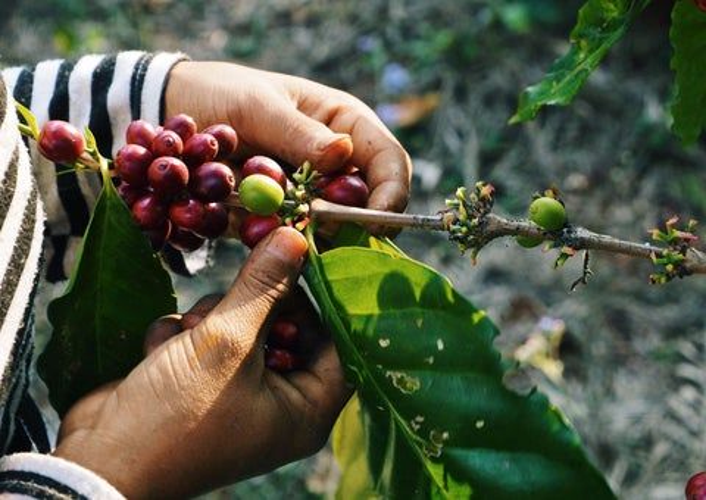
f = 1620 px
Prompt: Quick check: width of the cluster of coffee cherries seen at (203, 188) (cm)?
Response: 4.1 cm

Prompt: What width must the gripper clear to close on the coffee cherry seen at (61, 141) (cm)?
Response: 1.3 cm

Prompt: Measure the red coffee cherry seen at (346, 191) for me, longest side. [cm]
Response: 1.5 cm

